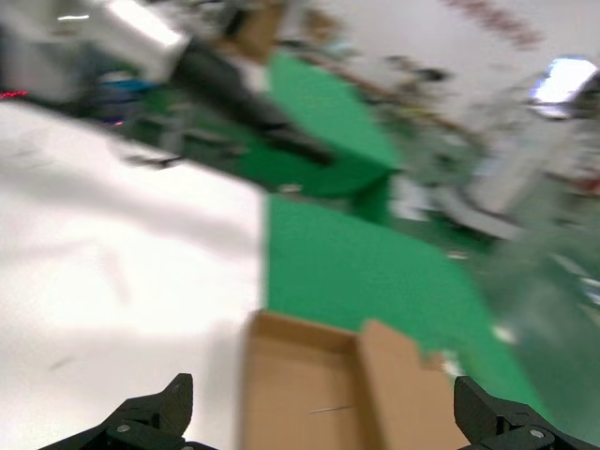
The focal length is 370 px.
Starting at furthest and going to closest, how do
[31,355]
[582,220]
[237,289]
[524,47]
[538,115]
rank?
[582,220] > [524,47] > [538,115] > [237,289] > [31,355]

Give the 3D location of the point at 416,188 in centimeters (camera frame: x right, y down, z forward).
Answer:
(119.1, -40.0, 381.4)

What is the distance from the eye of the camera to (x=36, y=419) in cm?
37.1

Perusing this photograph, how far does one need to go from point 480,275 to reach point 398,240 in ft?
7.297

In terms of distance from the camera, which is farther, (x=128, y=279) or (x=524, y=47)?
(x=524, y=47)

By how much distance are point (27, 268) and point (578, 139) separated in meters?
3.661

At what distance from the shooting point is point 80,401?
40.0 centimetres

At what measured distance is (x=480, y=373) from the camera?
737 millimetres

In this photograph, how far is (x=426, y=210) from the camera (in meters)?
3.463

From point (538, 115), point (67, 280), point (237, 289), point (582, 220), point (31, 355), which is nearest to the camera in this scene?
point (31, 355)

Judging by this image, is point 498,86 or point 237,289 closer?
point 237,289

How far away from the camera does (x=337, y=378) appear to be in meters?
0.580

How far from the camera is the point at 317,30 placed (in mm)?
4492

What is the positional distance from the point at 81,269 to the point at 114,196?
19.5 centimetres

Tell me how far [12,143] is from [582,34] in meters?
6.289

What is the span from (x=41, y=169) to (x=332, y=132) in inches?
40.31

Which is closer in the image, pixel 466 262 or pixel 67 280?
pixel 67 280

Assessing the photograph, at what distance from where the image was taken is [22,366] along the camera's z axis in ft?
1.321

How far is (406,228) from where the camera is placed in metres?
3.020

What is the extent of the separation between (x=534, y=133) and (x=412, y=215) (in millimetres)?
1133

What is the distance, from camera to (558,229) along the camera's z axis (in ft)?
15.354

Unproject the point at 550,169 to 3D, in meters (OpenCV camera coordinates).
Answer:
(4.140, -0.968, 6.050)

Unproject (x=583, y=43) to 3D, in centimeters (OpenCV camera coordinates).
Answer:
(371.2, -242.4, 479.3)
